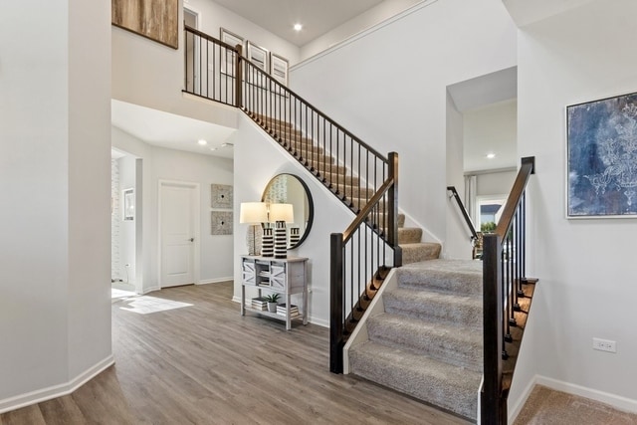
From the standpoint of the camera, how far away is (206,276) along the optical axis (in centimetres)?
699

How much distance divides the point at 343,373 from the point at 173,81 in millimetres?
4303

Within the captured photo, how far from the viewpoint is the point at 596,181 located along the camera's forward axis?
93.7 inches

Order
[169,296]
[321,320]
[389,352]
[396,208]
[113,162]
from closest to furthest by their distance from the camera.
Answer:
[389,352], [396,208], [321,320], [169,296], [113,162]

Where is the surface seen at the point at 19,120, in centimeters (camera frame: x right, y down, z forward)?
(-211, -65, 237)

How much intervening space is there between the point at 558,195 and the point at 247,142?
412 centimetres

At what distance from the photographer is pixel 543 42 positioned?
8.66 feet

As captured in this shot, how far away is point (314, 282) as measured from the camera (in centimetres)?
420

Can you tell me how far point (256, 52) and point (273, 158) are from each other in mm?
3610

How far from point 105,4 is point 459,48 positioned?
3.76 m

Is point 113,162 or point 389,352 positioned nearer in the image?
point 389,352

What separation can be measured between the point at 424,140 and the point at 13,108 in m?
4.08

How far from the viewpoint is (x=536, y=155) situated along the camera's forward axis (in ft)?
8.75

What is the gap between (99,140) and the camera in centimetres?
287

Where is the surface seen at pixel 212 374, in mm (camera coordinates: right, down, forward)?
(-870, 1332, 2752)

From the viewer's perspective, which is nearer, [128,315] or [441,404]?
[441,404]

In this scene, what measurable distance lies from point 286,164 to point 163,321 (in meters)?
2.56

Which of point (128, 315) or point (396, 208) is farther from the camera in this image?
point (128, 315)

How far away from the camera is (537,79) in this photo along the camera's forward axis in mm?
2664

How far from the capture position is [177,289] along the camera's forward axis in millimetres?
6395

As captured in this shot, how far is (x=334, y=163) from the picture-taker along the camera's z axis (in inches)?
213

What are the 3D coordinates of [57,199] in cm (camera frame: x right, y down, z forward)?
(-194, -10, 249)

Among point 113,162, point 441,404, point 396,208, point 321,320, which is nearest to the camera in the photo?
point 441,404
